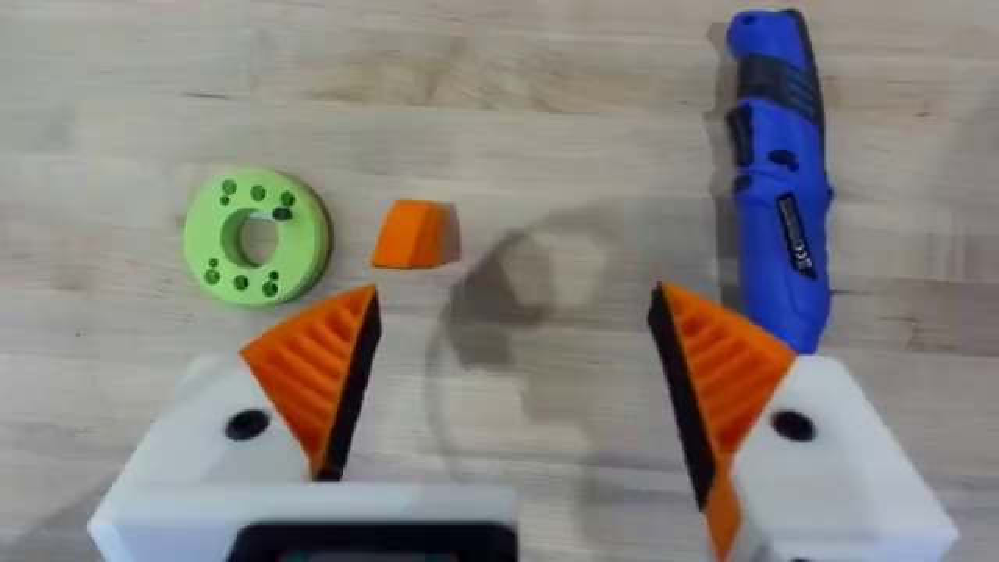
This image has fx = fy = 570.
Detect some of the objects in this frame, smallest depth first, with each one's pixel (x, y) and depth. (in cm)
- orange plastic block: [412, 233]; 29.9 cm
- blue cordless screwdriver: [782, 191]; 32.0 cm
- green plastic ring: [213, 253]; 36.0 cm

